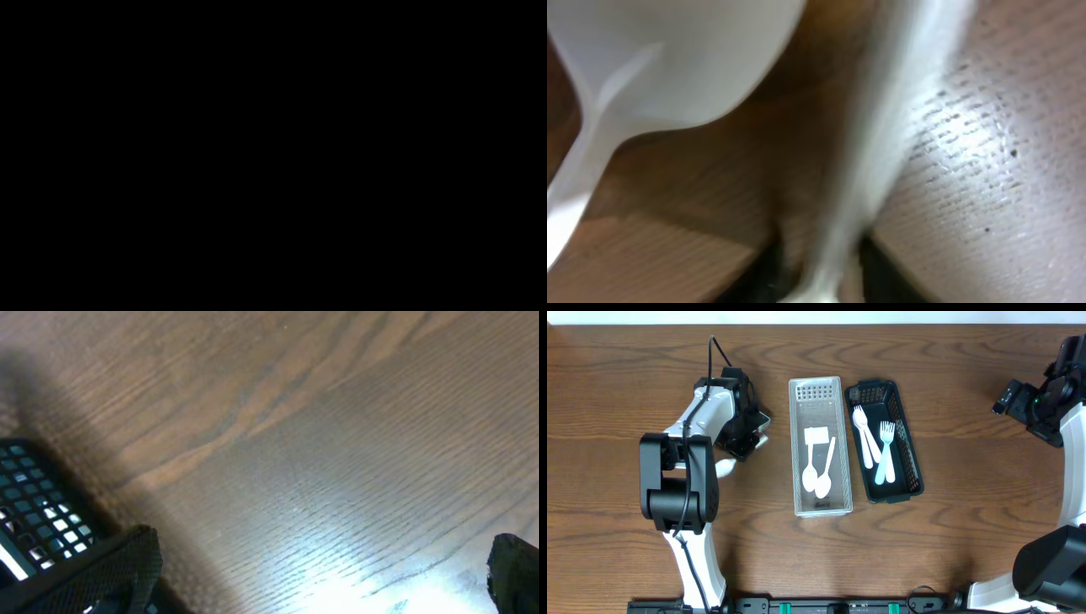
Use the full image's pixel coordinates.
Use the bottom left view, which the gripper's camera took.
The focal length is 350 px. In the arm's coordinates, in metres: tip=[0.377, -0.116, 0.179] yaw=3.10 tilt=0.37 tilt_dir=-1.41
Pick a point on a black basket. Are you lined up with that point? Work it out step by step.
Black basket: pixel (21, 500)
Where the gripper would land: (341, 456)
Gap right in the image: about -0.235 m
Gap up in the image: about -0.030 m
Image right, in the arm's axes = (cos(yaw), sin(yaw)) = (cos(3.10), sin(3.10)) = (-0.999, 0.042)
Image up, in the arm's axes = (-sin(yaw), cos(yaw)) = (-0.042, -0.999)
Move = gap right * image right + gap up * image up = -0.235 * (-0.999, 0.042) + (-0.030) * (-0.042, -0.999) = (0.236, 0.020) m
Goal = tip + move = (0.377, -0.116) + (0.236, 0.020) = (0.613, -0.096) m
Length of the move = sqrt(0.236^2 + 0.020^2) = 0.237 m
Lined up (within 0.02 m)? 0.237 >= 0.02, so no
